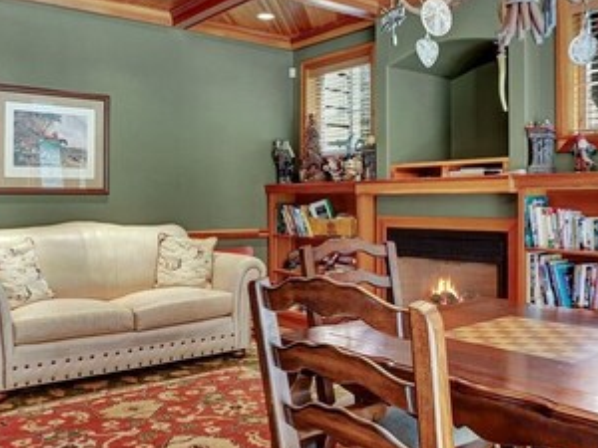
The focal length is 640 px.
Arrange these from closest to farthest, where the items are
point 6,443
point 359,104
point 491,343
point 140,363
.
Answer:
point 491,343 → point 6,443 → point 140,363 → point 359,104

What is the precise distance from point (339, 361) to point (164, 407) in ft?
8.48

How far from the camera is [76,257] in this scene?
4429mm

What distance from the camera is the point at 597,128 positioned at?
3521 mm

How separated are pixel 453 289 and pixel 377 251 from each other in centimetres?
209

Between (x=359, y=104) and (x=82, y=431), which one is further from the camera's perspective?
(x=359, y=104)

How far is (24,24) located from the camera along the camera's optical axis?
4555 mm

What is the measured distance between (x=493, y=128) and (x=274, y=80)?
208 cm

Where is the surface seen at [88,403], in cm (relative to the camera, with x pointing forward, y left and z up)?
(361, 114, -97)

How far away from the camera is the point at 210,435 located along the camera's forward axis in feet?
10.1

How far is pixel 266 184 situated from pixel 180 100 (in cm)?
106

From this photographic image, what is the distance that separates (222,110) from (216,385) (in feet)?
8.29

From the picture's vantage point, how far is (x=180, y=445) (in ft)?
9.77

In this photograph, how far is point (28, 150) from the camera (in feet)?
15.1

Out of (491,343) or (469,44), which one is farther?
(469,44)

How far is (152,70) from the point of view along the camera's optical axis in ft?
16.8

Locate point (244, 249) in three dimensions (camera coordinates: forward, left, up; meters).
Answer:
(5.30, 0.44, -0.21)

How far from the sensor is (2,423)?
3329 millimetres

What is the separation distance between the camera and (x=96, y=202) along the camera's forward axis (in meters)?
4.91

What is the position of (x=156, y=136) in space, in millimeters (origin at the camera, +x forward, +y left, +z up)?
(5178, 1136, 711)

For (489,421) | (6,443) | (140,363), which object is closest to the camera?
(489,421)

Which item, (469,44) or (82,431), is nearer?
(82,431)

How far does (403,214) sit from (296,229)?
1.10 metres
